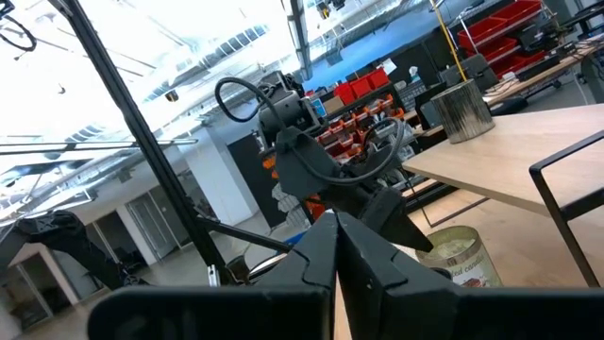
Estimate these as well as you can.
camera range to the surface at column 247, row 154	464.0 centimetres
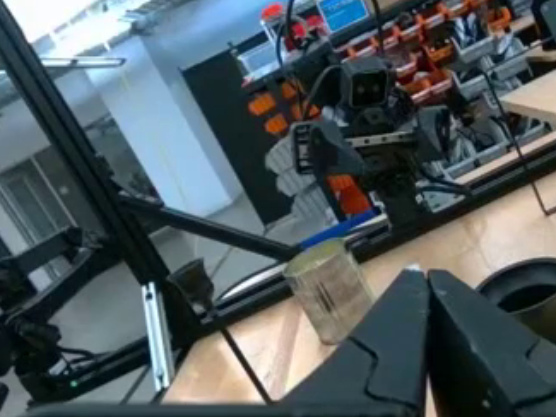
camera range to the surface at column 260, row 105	295.6 centimetres
